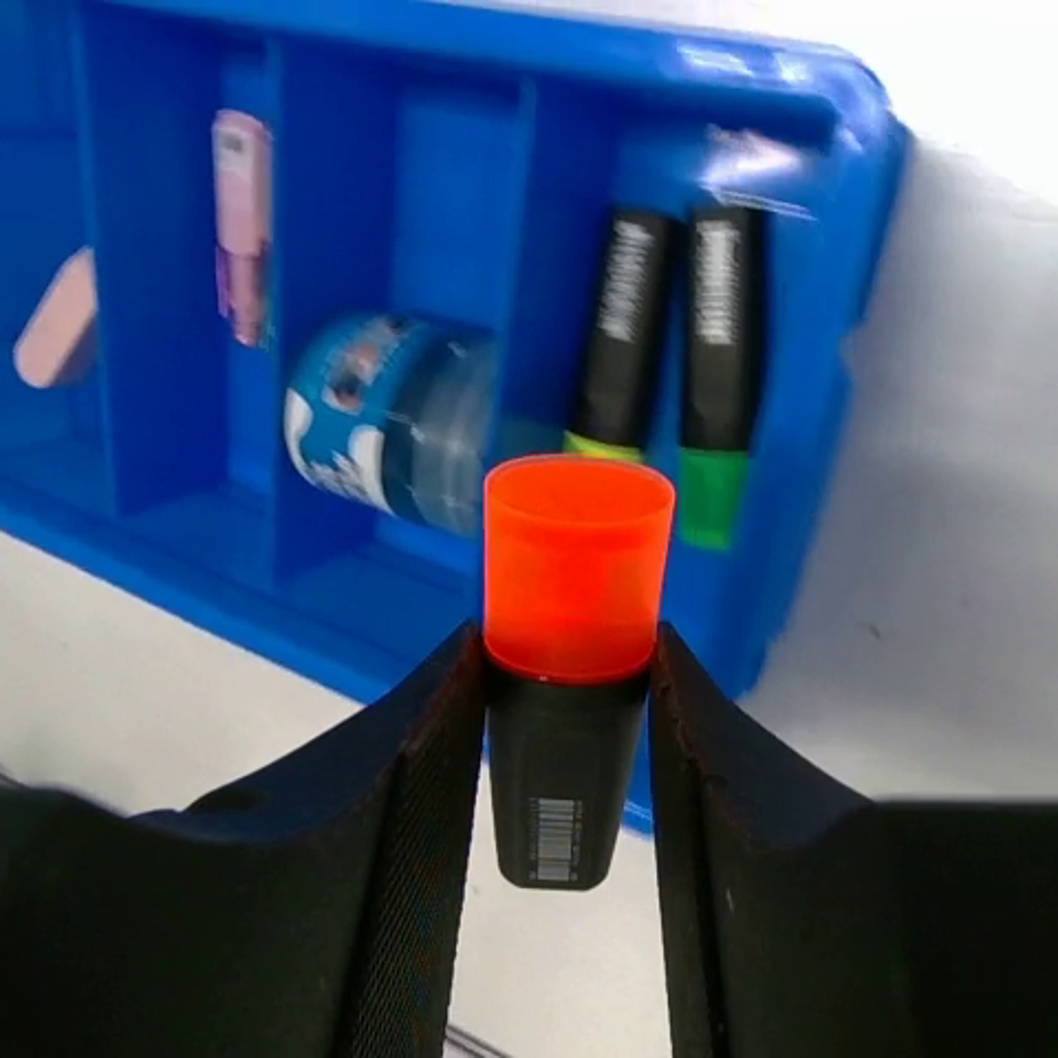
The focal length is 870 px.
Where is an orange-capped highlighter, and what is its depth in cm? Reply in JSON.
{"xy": [574, 523], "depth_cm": 11.6}
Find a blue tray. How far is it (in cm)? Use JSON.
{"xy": [457, 144], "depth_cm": 27.9}
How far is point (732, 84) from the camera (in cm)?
16.4
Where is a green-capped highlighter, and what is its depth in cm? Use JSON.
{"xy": [726, 232], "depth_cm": 24.5}
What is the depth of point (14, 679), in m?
0.526
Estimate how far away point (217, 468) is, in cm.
36.4
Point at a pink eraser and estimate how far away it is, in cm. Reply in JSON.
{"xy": [56, 351], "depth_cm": 33.2}
